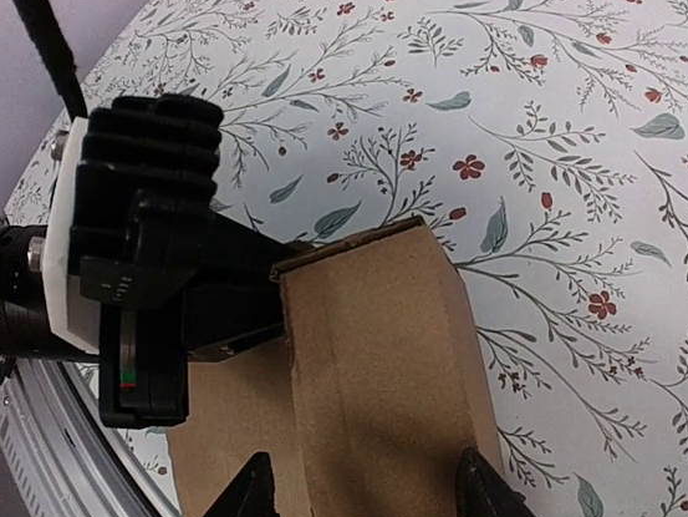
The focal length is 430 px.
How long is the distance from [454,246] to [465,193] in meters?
0.031

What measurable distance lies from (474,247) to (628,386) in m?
0.107

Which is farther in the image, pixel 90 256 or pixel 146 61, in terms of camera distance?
pixel 146 61

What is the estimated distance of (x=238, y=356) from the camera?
0.190 m

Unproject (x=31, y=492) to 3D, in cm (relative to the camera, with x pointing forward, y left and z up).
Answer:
(28.3, 29.6, -22.0)

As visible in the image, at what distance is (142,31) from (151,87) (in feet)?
0.510

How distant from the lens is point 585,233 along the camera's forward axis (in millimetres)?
192

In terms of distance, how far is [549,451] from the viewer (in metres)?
0.167

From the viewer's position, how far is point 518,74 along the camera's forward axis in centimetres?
23.7

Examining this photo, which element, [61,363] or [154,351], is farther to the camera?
[61,363]

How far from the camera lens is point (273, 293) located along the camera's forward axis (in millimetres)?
147

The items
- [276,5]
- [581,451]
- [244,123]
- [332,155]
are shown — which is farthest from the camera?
[276,5]

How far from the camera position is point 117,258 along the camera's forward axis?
2.59 inches

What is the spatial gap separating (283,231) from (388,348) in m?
0.165

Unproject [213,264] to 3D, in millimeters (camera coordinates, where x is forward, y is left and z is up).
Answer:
(139, 44, -2)

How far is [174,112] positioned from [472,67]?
0.238 metres

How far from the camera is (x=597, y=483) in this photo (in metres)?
0.152

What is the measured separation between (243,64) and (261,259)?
0.270 m

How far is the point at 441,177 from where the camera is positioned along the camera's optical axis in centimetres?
23.4

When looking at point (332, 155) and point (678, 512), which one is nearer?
point (678, 512)

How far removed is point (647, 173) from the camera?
0.186 metres

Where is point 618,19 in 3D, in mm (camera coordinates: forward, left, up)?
(220, -191, 167)

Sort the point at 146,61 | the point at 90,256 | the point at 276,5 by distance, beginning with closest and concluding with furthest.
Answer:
the point at 90,256
the point at 276,5
the point at 146,61
